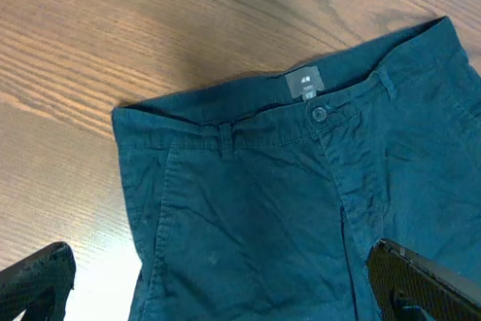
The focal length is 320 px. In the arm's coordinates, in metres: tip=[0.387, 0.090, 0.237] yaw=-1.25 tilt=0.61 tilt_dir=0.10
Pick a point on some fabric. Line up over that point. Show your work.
Fabric: pixel (274, 179)
Going straight down, the gripper lands at: (187, 209)
Error right in the picture ≈ 0.096 m
Error up in the picture ≈ 0.032 m
Picture right, in the arm's axes = (cos(yaw), sin(yaw)) = (cos(-1.25), sin(-1.25)) = (0.315, -0.949)
Picture up, in the arm's axes = (-sin(yaw), cos(yaw)) = (0.949, 0.315)
Move = error right × picture right + error up × picture up = 0.096 × (0.315, -0.949) + 0.032 × (0.949, 0.315) = (0.061, -0.081) m
New position = tip + move = (0.387, 0.090) + (0.061, -0.081) = (0.448, 0.009) m
Length of the move = √(0.061² + (-0.081)²) = 0.101 m
Lined up before moving (within 0.02 m)? 0.101 ≥ 0.02, so no
